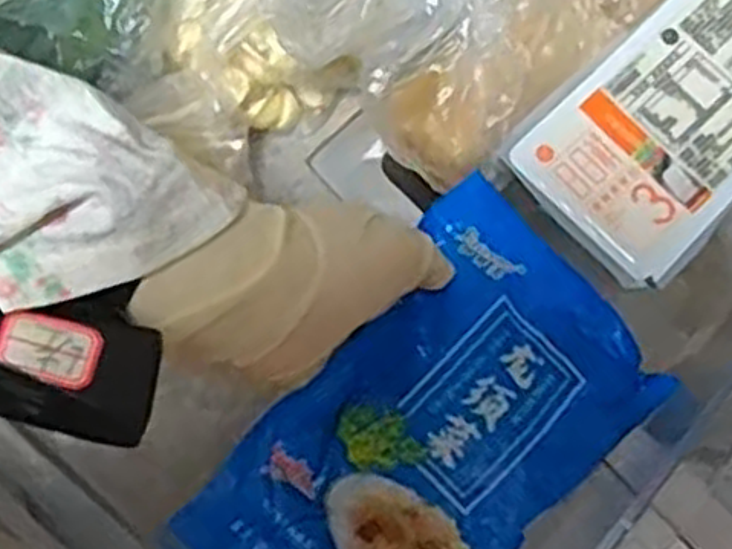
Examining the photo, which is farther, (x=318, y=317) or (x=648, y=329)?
(x=648, y=329)

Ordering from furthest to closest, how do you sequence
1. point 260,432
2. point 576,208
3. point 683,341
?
point 683,341 → point 576,208 → point 260,432

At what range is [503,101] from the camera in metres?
0.42

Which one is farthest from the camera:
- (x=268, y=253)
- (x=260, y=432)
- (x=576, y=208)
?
(x=576, y=208)

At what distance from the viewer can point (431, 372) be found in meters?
0.42

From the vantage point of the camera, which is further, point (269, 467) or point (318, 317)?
point (269, 467)

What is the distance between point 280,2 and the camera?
0.39m

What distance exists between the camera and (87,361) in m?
0.29

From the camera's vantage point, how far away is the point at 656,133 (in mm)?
448

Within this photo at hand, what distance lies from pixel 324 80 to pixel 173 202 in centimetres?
17.6

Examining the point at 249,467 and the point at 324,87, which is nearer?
the point at 249,467

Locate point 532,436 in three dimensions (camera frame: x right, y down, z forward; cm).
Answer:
(6.9, 6.7, 41.7)

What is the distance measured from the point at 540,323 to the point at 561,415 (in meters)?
0.04

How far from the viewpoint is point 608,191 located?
17.31 inches

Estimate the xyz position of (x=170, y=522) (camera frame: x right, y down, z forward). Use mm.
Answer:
(-73, 93, 375)

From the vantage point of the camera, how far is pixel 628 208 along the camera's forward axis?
17.21 inches

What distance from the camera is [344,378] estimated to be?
1.357ft

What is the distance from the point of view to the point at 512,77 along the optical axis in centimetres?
42.6

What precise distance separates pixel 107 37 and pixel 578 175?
21.4 centimetres

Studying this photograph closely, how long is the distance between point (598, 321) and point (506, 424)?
66mm

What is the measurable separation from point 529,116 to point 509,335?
9.9 cm

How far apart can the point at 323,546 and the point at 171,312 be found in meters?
0.14

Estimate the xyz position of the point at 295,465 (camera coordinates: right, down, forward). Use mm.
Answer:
(-29, 79, 412)
